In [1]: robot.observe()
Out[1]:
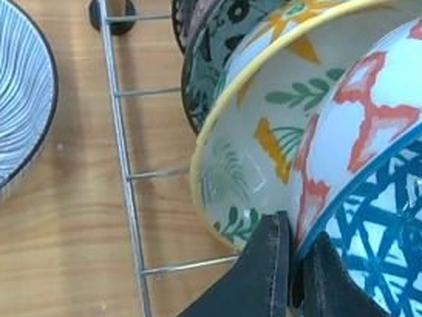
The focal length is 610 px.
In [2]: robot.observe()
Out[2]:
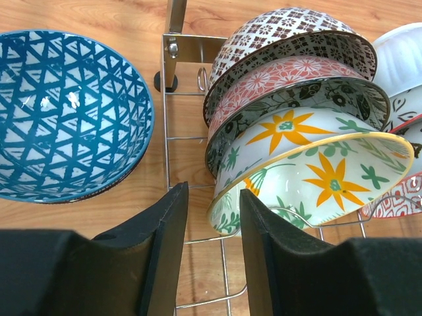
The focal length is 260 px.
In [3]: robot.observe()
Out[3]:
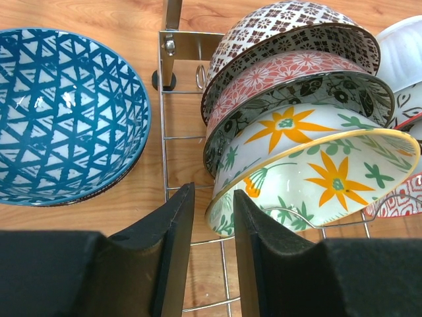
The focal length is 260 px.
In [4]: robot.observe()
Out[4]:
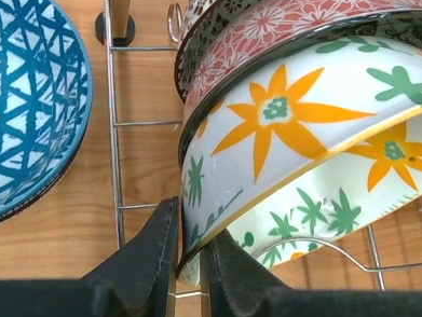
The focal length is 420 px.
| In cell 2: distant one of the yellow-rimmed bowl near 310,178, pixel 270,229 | The yellow-rimmed bowl near 310,178. |
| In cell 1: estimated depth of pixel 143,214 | 28.1 cm. |
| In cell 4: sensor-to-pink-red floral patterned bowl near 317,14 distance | 11.5 cm. |
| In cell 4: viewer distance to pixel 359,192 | 16.9 cm. |
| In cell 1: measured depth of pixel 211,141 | 19.1 cm. |
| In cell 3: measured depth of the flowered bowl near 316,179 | 19.3 cm. |
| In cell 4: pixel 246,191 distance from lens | 10.0 cm. |
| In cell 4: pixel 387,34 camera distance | 12.2 cm. |
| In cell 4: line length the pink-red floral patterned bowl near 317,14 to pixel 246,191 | 5.3 cm. |
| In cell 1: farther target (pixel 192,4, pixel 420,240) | Pixel 192,4. |
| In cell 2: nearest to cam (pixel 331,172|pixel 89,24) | Pixel 331,172. |
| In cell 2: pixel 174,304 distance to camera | 10.9 cm. |
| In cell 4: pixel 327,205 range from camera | 17.2 cm. |
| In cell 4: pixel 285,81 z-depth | 10.8 cm. |
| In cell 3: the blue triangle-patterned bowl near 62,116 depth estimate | 19.3 cm. |
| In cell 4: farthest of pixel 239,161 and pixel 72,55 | Pixel 72,55. |
